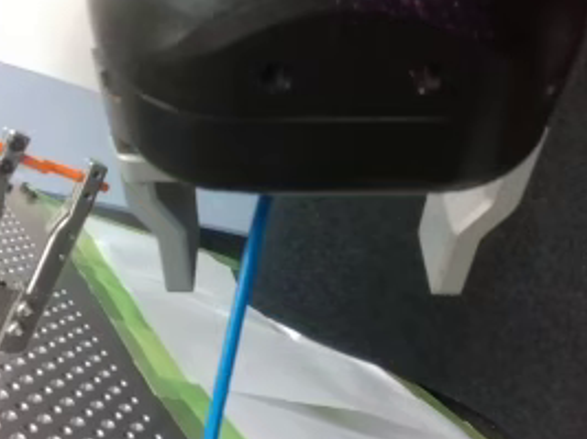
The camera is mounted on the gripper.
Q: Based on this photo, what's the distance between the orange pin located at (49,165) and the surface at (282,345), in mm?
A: 597 mm
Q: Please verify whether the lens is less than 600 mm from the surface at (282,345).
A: nope
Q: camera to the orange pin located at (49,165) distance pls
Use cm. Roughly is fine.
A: 19 cm
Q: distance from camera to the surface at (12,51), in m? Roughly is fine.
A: 1.30 m
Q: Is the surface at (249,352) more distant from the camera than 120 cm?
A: nope
